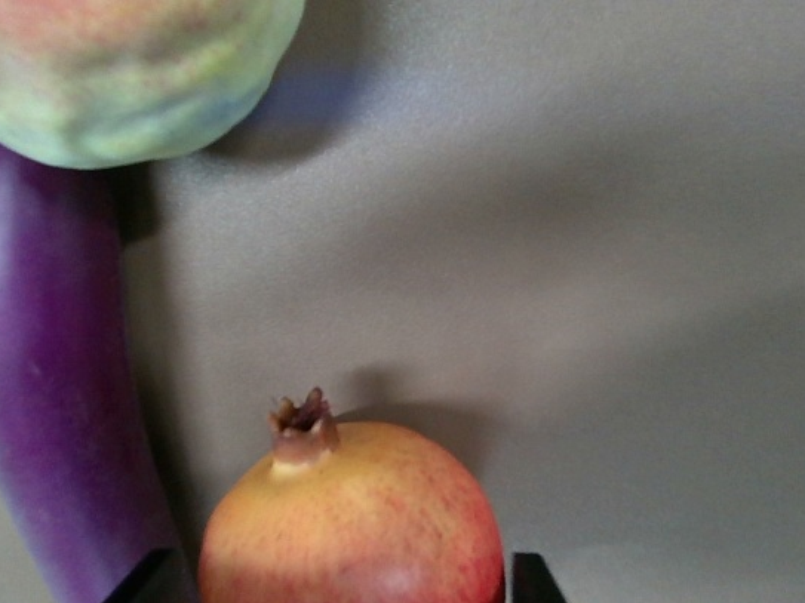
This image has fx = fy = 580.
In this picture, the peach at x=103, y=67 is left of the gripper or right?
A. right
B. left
B. left

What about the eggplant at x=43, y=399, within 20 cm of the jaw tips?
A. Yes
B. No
A. Yes

